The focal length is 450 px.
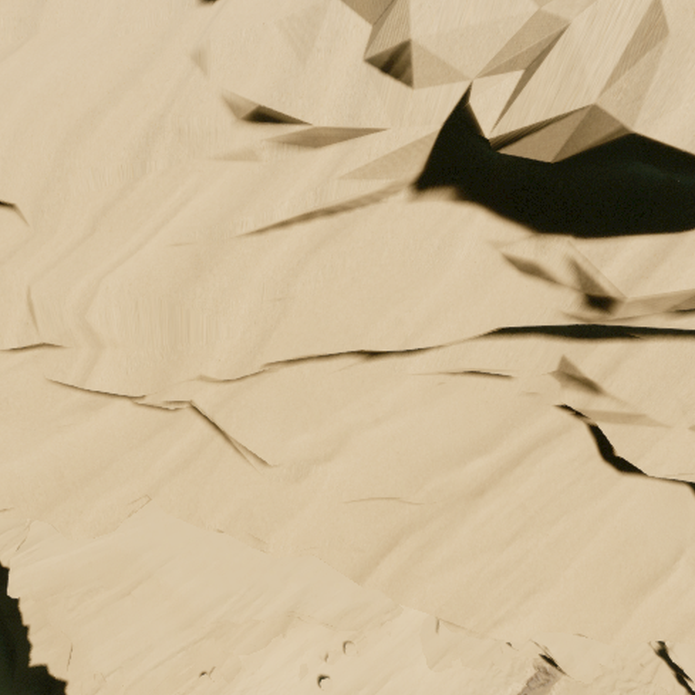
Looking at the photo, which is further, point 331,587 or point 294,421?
point 331,587

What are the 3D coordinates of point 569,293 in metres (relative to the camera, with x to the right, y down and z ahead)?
(2.86, -0.70, 5.80)

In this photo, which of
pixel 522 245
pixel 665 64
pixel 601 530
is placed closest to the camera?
pixel 665 64

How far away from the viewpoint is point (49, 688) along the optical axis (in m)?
17.8

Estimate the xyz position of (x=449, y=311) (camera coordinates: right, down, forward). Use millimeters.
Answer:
(1355, -475, 5967)

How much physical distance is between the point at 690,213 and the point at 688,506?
5.85m

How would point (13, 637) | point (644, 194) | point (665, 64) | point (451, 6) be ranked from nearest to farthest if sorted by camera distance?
point (665, 64) < point (451, 6) < point (644, 194) < point (13, 637)

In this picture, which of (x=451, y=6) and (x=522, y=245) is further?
(x=522, y=245)

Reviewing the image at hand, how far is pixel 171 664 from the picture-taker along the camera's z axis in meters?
17.2

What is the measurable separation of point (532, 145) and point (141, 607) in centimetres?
2105

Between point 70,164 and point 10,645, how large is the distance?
21503 mm

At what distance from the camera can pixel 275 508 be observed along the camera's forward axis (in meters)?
6.51

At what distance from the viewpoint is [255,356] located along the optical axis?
20.7ft

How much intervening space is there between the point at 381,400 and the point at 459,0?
16.2 feet

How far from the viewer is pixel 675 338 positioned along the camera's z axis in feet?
21.9

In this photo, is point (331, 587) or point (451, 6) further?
point (331, 587)

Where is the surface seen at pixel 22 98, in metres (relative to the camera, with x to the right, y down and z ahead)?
(-4.47, -3.43, 6.29)

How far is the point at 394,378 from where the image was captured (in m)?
7.25

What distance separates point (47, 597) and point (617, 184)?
22.3 metres

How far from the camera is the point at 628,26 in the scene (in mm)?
3766

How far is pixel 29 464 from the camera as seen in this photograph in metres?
6.52

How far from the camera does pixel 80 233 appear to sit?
631 cm

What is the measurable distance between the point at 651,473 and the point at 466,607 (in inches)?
147
